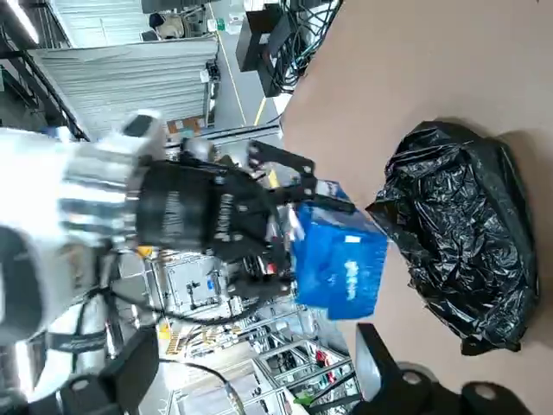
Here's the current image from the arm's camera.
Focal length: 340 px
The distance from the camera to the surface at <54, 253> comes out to 0.24m.
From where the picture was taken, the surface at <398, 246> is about 0.69m away.
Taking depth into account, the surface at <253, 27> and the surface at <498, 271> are 0.96m apart.
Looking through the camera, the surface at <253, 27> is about 1.06m away.
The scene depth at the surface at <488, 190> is 0.45m.
